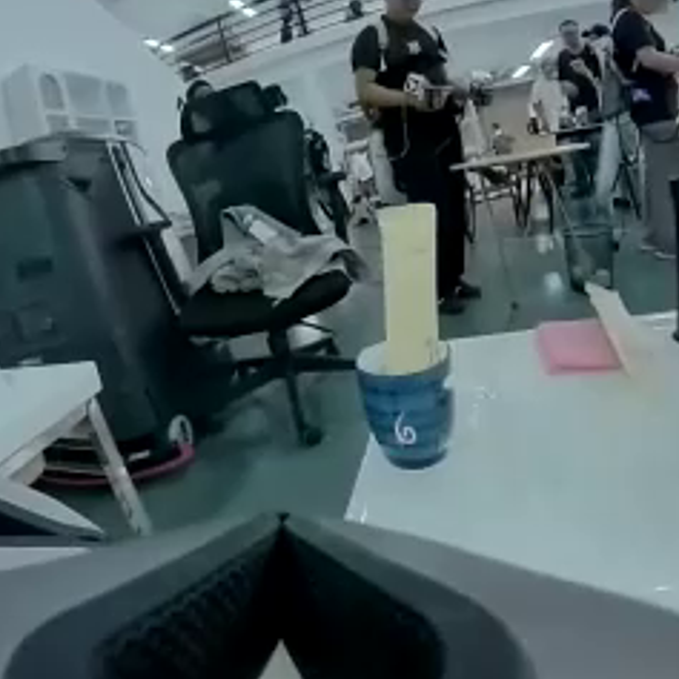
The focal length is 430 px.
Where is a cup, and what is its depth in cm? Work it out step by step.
Pixel: (408, 411)
Edge pixels: (365, 406), (451, 406)
Size in the image = 451 - 365 = 86 px
Actual size ~ 6.5 cm
Depth = focal length * actual size / size in the image = 430 * 6.5 / 86 = 32.5 cm
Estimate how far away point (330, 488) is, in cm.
102.8
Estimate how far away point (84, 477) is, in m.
1.216
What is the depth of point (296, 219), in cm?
147.7
